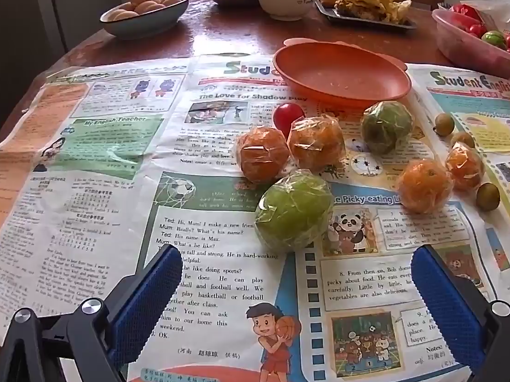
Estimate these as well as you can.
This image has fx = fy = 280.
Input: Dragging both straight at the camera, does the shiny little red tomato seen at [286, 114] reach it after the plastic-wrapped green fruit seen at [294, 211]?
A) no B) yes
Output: B
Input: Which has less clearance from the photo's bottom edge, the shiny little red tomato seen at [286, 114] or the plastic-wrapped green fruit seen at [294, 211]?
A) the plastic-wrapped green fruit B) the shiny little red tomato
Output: A
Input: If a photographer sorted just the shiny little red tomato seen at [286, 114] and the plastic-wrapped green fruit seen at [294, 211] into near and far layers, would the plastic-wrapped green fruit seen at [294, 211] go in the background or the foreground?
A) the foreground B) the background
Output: A
